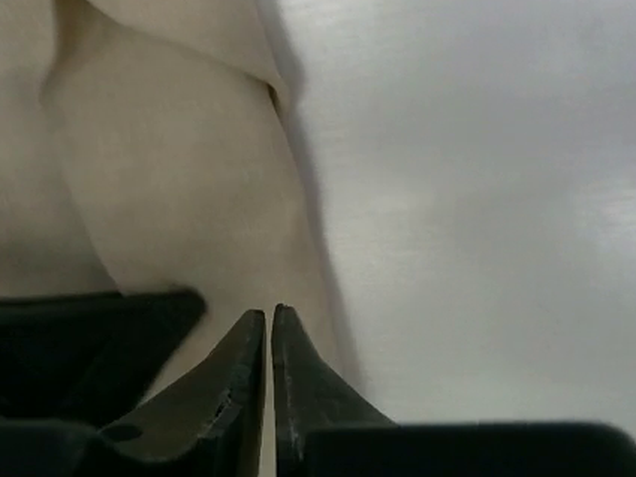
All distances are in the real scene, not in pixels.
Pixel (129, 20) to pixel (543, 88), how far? 14.5 centimetres
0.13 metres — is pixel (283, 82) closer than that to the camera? no
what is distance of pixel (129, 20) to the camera 21.2 centimetres
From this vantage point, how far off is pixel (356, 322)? 23.4 centimetres
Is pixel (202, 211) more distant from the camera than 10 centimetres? yes
